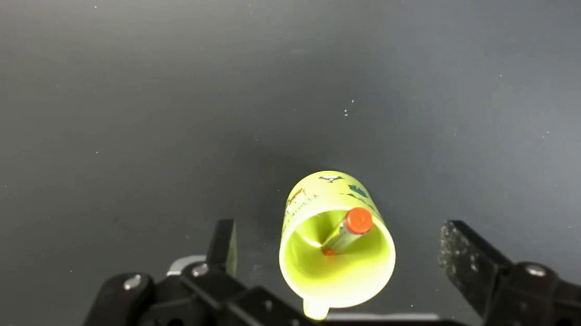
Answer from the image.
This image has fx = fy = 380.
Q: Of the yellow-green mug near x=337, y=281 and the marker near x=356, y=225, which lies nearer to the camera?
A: Pretty sure it's the marker.
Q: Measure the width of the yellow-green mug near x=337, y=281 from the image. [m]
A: Roughly 0.084 metres.
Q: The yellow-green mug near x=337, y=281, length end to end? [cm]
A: 12.1 centimetres end to end.
